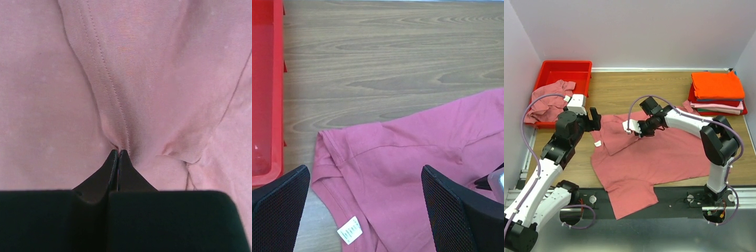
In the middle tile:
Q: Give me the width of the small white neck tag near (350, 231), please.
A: For the small white neck tag near (350, 231), the width is 1.2 in.
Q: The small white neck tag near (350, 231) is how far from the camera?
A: The estimated depth of the small white neck tag near (350, 231) from the camera is 12.9 in.
